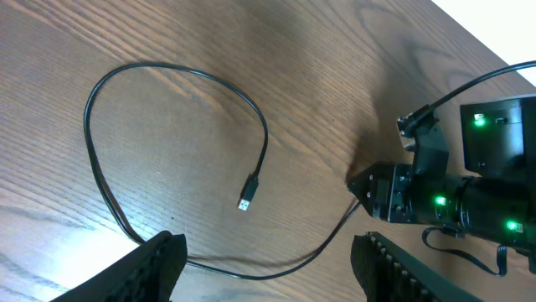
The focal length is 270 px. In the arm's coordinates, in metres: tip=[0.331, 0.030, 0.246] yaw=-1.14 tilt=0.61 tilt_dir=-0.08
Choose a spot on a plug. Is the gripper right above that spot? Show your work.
Plug: pixel (252, 183)
Going straight down, the gripper lands at: (200, 191)
Offset right in the picture ≈ 0.064 m
Offset up in the picture ≈ 0.010 m
Picture right, in the arm's axes = (cos(yaw), sin(yaw)) = (cos(-1.14), sin(-1.14)) = (0.418, -0.909)
Picture up, in the arm's axes = (-sin(yaw), cos(yaw)) = (0.909, 0.418)
Move = offset right * picture right + offset up * picture up = 0.064 * (0.418, -0.909) + 0.010 * (0.909, 0.418) = (0.036, -0.054) m
New position = tip + move = (0.331, 0.030) + (0.036, -0.054) = (0.367, -0.024) m
Distance to move = sqrt(0.036^2 + (-0.054)^2) = 0.065 m
Lined up (within 0.02 m)? 0.065 >= 0.02, so no
